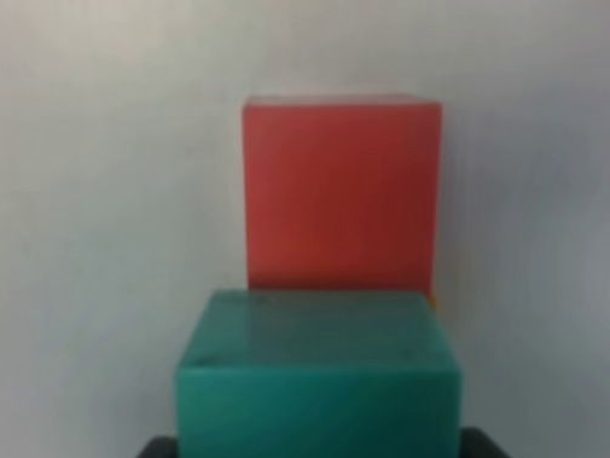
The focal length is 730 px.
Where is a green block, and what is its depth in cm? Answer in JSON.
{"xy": [320, 398], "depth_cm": 10.6}
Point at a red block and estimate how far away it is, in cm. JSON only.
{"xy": [342, 172], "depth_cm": 15.0}
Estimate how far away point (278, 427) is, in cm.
10.6
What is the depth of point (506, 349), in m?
0.20
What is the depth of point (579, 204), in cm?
19.1
